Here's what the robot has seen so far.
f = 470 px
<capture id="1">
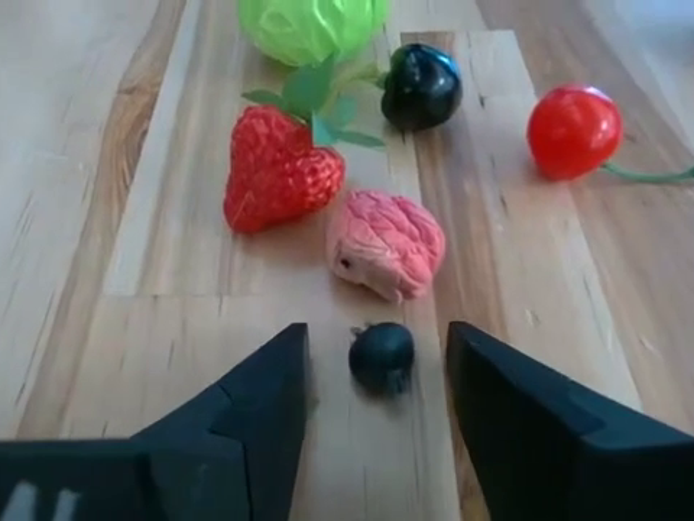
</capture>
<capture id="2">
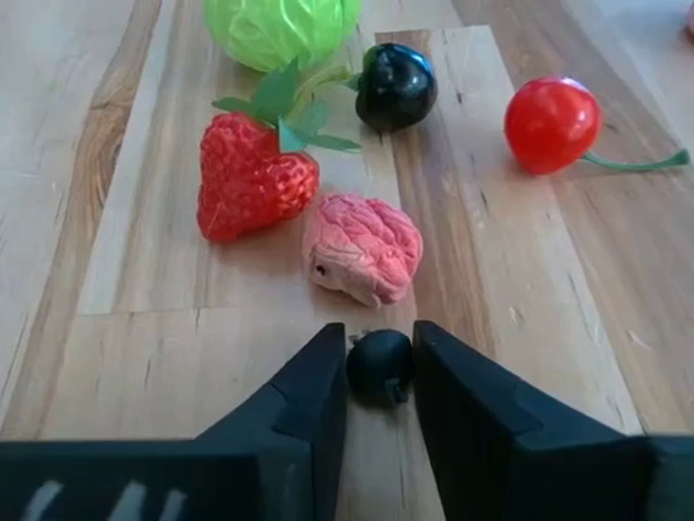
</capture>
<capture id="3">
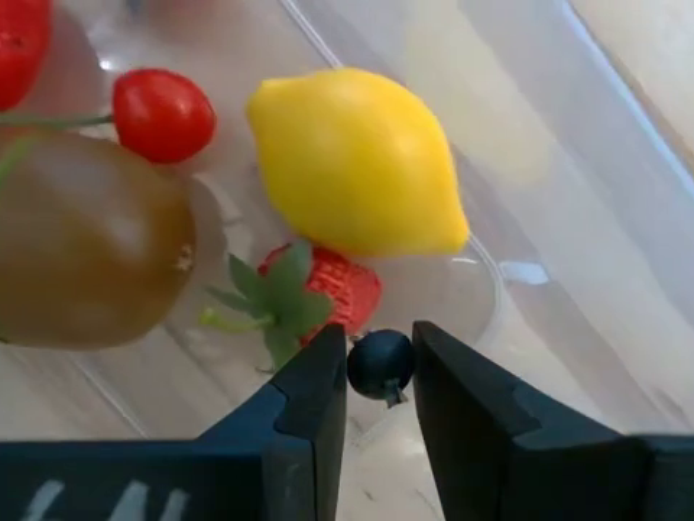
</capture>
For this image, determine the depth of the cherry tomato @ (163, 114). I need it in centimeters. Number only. 11.5
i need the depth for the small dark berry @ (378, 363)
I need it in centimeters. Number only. 9.6
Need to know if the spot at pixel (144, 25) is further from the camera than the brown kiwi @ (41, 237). Yes
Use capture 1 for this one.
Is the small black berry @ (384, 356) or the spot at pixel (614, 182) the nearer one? small black berry @ (384, 356)
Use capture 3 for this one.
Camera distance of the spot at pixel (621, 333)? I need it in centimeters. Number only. 17.1
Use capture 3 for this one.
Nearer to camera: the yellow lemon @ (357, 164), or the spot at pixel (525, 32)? yellow lemon @ (357, 164)
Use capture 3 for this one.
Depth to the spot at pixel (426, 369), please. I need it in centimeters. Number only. 9.2
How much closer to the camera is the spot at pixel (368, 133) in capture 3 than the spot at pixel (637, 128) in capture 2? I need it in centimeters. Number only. 4.4
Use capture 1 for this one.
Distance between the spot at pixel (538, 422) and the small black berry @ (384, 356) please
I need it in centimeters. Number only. 3.9
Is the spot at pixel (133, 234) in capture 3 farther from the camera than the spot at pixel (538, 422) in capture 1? Yes
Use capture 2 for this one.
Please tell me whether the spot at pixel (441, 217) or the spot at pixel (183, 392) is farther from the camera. spot at pixel (441, 217)
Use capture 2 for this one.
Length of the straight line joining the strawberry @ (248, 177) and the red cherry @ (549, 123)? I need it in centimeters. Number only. 8.0
